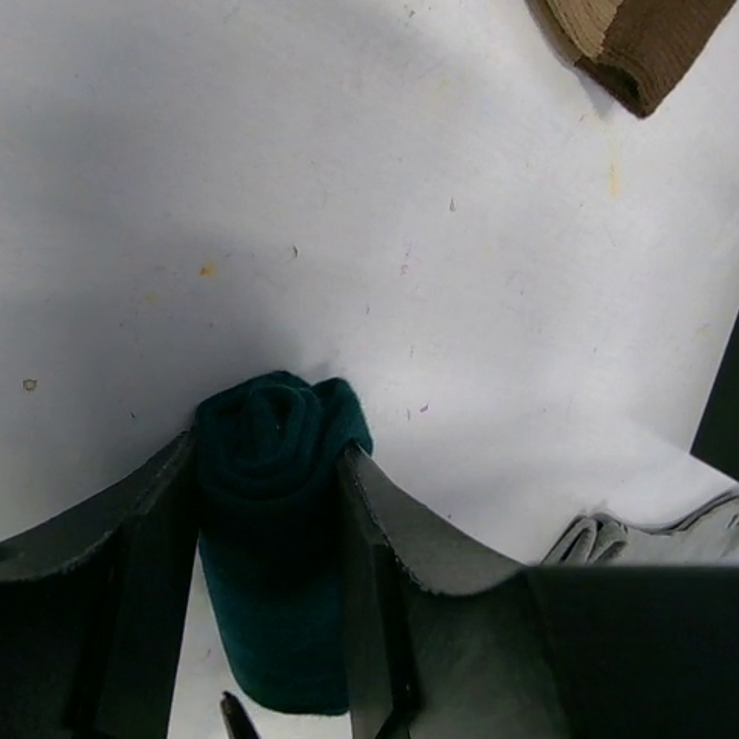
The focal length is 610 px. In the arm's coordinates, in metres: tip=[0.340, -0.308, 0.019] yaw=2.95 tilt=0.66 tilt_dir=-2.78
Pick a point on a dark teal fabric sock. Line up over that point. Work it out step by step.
Dark teal fabric sock: at (276, 431)
Where the gripper would land: (264, 445)
Offset right in the picture ≈ -0.001 m
Offset up in the picture ≈ 0.009 m
Picture right, in the arm's axes = (cos(yaw), sin(yaw)) = (cos(2.95), sin(2.95)) = (-0.982, 0.190)
Picture up, in the arm's axes = (-sin(yaw), cos(yaw)) = (-0.190, -0.982)
Move = offset right * picture right + offset up * picture up = -0.001 * (-0.982, 0.190) + 0.009 * (-0.190, -0.982) = (-0.001, -0.009) m
Goal = tip + move = (0.340, -0.308) + (-0.001, -0.009) = (0.339, -0.317) m
Distance to move = sqrt((-0.001)^2 + (-0.009)^2) = 0.009 m
Lined up to begin with (within 0.02 m)? 0.009 < 0.02, so yes
